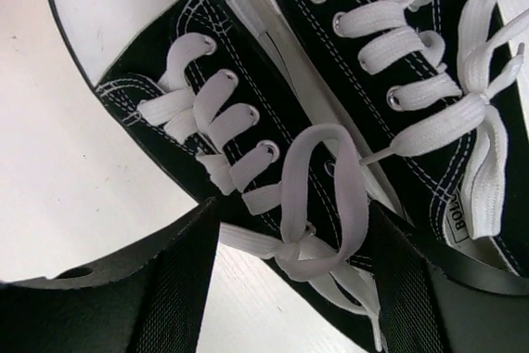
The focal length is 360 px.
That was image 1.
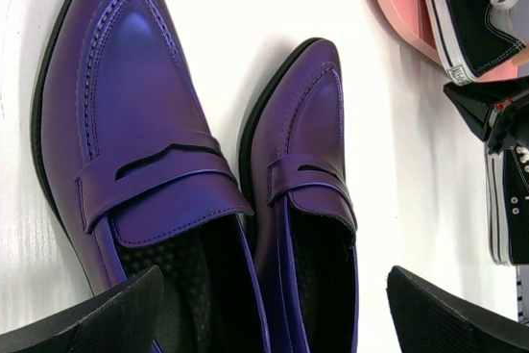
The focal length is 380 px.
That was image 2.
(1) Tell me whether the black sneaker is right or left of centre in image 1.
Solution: left
